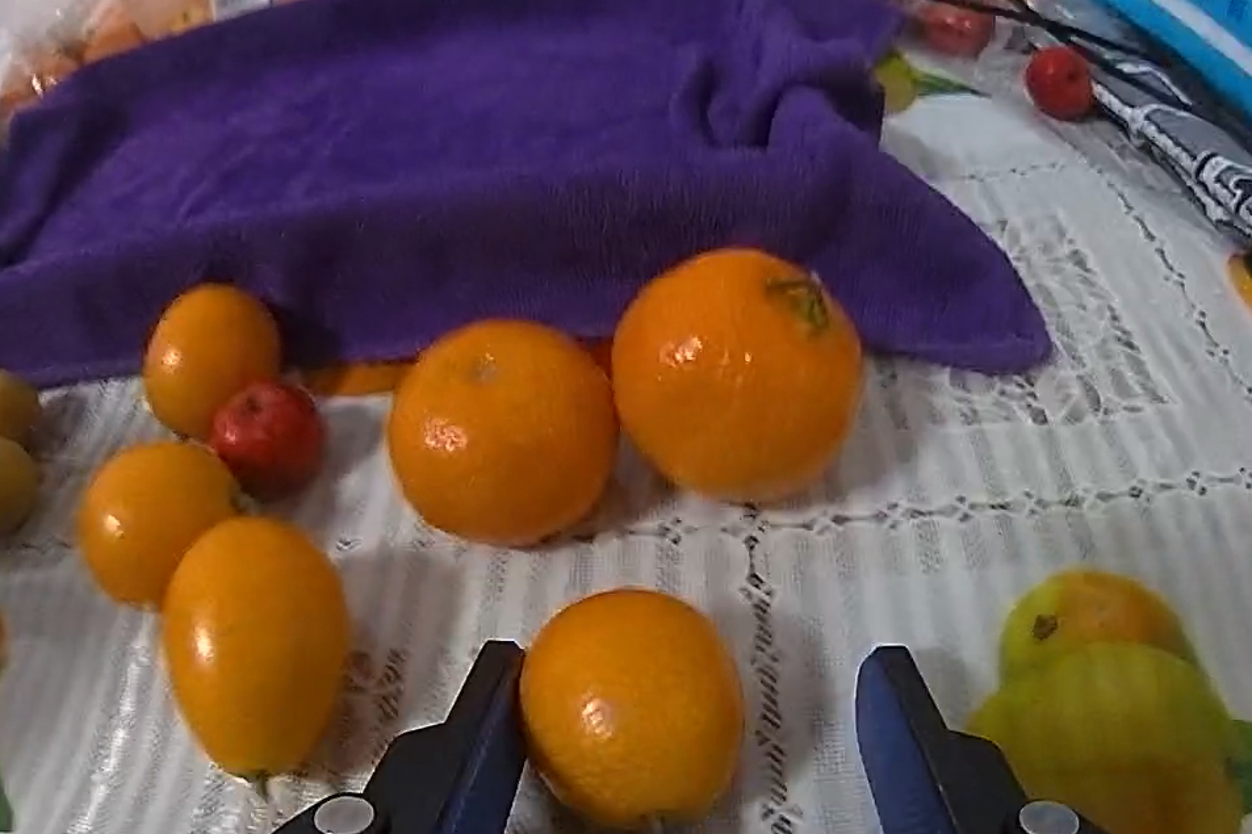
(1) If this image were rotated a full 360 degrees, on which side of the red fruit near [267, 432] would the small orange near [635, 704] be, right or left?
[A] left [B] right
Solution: B
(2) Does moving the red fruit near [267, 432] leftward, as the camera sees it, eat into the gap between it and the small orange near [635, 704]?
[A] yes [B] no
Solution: B
